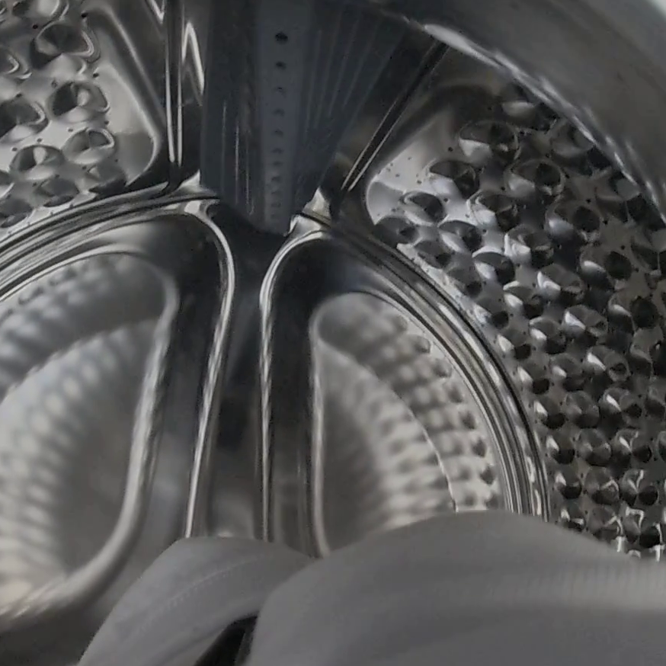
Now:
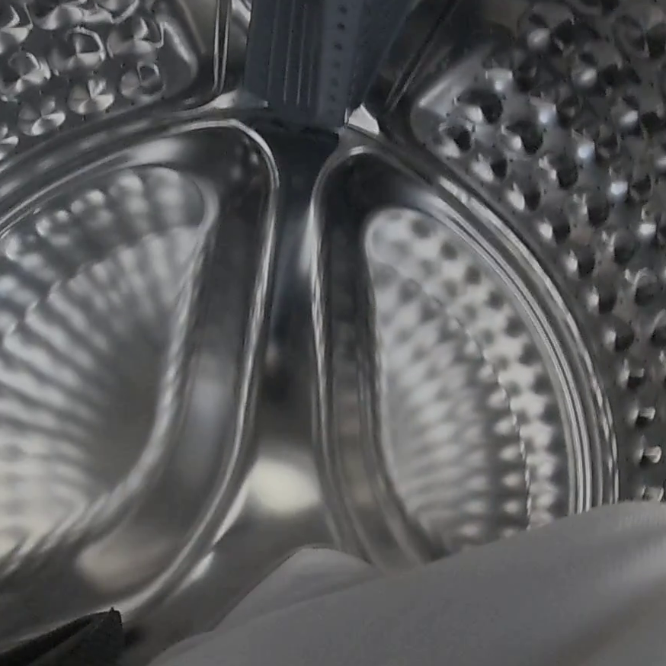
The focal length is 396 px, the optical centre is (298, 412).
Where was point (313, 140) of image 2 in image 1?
[265, 236]
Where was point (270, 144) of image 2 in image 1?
[225, 234]
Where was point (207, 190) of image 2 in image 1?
[167, 281]
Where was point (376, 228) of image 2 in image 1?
[326, 312]
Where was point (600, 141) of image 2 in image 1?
[534, 246]
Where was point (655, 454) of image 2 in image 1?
[581, 520]
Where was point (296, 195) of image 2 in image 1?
[250, 283]
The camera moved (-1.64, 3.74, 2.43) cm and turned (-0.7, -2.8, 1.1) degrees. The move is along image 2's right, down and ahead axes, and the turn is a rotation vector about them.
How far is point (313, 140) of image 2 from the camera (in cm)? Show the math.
Same point in image 1: (265, 236)
Lens distortion: too large to triangulate
Depth by eye ~ 18.2 cm
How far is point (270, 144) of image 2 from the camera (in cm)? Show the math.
Same point in image 1: (225, 234)
Lens distortion: too large to triangulate
Depth by eye ~ 18.0 cm
